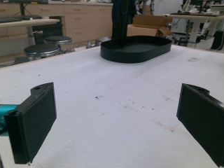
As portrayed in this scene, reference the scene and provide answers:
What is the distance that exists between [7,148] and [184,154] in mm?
183

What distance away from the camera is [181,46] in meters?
0.626

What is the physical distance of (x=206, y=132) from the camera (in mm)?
80

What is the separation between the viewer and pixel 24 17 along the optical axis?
1.460m

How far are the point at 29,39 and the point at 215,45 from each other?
335.2 cm

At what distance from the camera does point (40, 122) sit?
7.5cm

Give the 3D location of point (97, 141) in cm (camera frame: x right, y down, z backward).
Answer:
(-1.6, 6.4, -16.7)

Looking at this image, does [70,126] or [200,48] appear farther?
[200,48]

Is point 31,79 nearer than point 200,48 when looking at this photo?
Yes

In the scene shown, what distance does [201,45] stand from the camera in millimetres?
2173

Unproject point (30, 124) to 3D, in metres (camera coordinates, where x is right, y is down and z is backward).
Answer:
(-0.037, 0.018, -0.066)

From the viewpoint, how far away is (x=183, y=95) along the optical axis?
0.099 meters

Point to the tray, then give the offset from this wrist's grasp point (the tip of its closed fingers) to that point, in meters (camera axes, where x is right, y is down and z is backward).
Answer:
(135, 48), offset (0.084, -0.139, -0.462)

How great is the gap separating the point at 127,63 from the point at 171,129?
0.241 meters

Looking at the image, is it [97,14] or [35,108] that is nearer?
[35,108]

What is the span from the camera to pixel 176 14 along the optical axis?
2.032 meters

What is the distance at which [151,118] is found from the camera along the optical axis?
21.1 cm

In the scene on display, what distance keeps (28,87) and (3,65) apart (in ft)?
7.209
